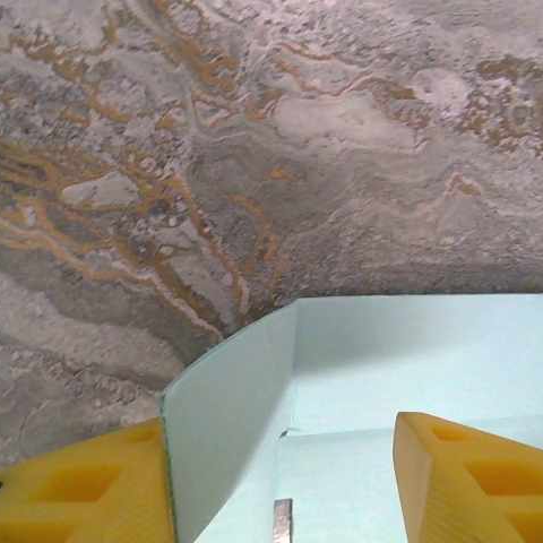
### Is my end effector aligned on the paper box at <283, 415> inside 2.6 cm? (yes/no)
yes

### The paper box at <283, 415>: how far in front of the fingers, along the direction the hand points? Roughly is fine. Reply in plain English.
The paper box at <283, 415> lies ahead of the gripper tips, along the gripper axis, by 0.02 m.

